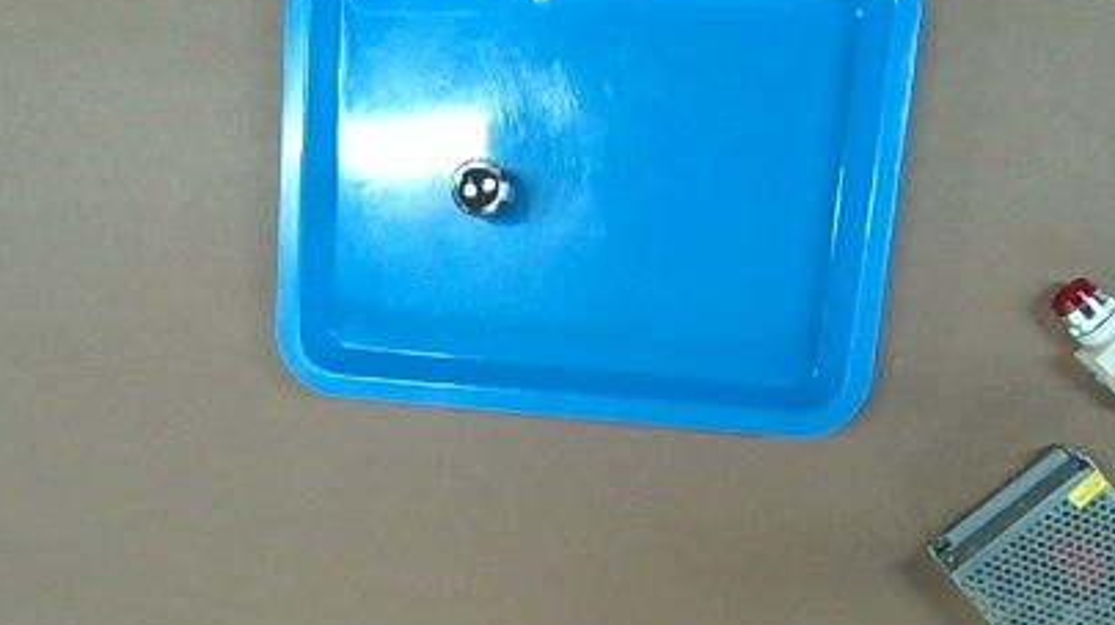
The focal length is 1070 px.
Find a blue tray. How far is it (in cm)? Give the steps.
Pixel: (684, 86)
Opposite edges: (284, 143), (896, 190)
Apparent size = sqrt((896 - 284)**2 + (190 - 143)**2) = 614 px
Real size ~ 33.1 cm
Distance = focal length * real size / apparent size = 1070 * 33.1 / 614 = 57.7 cm
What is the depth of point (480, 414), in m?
0.63
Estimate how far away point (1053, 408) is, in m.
0.62
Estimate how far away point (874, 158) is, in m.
0.57
